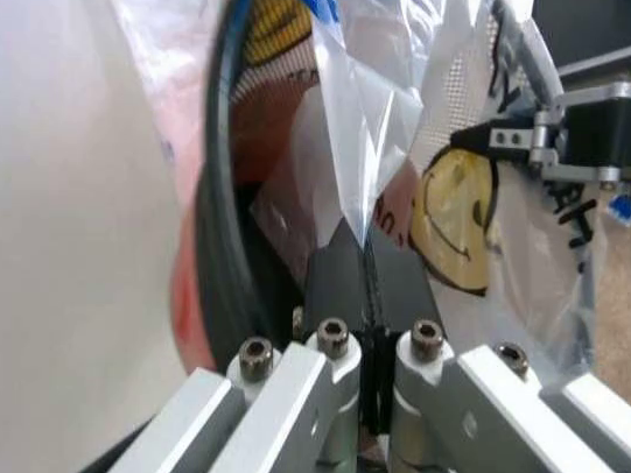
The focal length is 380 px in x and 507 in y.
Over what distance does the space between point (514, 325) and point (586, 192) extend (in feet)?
0.234

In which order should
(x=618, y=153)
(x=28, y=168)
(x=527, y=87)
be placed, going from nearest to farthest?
1. (x=618, y=153)
2. (x=527, y=87)
3. (x=28, y=168)

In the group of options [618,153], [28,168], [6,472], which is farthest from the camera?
[6,472]

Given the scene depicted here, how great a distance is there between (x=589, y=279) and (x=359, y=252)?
169 mm

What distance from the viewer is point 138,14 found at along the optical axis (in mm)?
290

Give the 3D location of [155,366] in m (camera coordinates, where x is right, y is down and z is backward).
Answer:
(-0.214, 0.130, -0.510)

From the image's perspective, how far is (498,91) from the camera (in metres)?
0.251

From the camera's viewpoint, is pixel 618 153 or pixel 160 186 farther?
pixel 160 186

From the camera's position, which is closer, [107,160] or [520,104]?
[520,104]

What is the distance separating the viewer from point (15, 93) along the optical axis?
32.0 centimetres

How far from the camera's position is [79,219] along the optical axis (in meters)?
0.386

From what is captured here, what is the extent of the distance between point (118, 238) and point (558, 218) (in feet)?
1.341

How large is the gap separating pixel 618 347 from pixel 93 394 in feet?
2.385

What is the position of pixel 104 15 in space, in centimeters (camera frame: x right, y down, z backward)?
(-18.4, -14.4, -33.2)

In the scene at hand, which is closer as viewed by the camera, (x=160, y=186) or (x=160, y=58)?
(x=160, y=58)

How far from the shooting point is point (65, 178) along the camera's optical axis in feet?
1.196

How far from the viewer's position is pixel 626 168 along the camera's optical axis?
0.608 feet

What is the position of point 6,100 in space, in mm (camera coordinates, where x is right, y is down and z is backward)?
(-256, -84, -318)

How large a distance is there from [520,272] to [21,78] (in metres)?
0.397

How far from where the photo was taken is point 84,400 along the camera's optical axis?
471 mm

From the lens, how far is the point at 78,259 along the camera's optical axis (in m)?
0.401

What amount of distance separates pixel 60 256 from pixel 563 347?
1.442 feet

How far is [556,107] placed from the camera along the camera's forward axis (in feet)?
0.738
